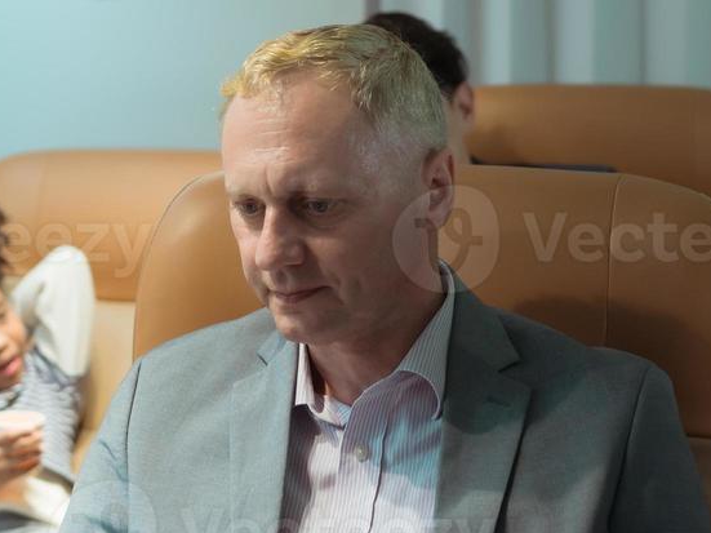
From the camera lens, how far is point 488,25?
13.1 ft

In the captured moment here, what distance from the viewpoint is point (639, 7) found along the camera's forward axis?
12.6 feet

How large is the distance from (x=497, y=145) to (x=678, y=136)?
34cm

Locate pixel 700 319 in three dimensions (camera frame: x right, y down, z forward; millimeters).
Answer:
(371, 57, 1817)

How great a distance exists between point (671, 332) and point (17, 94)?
305 cm

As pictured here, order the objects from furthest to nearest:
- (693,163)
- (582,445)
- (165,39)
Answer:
(165,39) > (693,163) > (582,445)

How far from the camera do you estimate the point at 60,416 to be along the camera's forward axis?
3.31m

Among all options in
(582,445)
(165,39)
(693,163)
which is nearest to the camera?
(582,445)

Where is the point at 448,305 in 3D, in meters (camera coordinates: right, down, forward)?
(0.09, 0.04, 1.72)

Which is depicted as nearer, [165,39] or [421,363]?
[421,363]

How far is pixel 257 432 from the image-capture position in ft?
5.55

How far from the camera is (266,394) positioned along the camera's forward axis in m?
1.71

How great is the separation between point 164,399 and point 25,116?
116 inches

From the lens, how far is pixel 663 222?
6.05 feet

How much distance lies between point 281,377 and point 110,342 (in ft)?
6.08

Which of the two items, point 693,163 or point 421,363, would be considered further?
point 693,163

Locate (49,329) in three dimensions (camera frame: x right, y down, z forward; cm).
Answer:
(-61, 13, 331)

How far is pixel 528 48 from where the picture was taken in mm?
3945

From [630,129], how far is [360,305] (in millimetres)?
1491

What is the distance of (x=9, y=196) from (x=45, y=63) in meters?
0.97

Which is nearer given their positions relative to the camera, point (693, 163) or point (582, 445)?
point (582, 445)

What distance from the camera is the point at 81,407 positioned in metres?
3.41

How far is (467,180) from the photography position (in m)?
1.95
